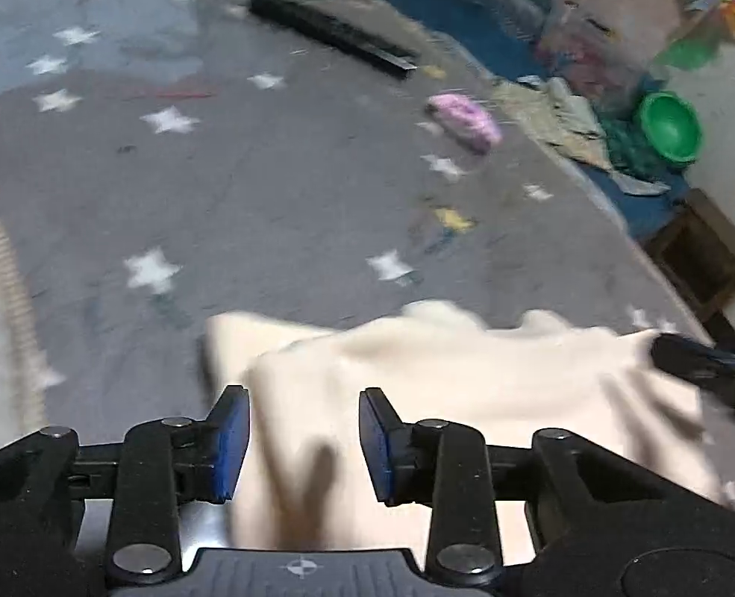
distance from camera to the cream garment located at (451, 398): 22.7 cm
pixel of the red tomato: can't see any red tomato
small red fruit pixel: no small red fruit in this image
